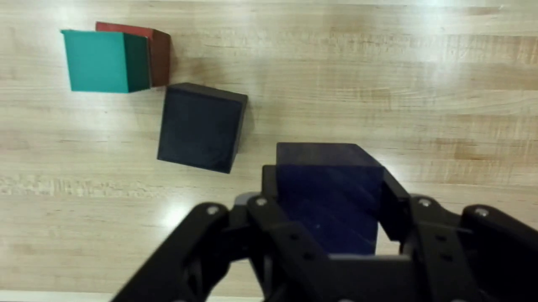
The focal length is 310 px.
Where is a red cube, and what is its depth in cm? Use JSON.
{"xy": [160, 58], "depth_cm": 29.3}
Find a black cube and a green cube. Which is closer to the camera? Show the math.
Black cube: at (200, 130), depth ≈ 26.0 cm
Green cube: at (97, 61), depth ≈ 22.6 cm
Comparison: 22.6 < 26.0
Closer: green cube
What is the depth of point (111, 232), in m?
0.37
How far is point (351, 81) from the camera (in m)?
0.32
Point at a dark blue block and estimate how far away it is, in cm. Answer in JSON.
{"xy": [328, 209], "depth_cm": 14.8}
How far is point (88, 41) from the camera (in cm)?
22.3
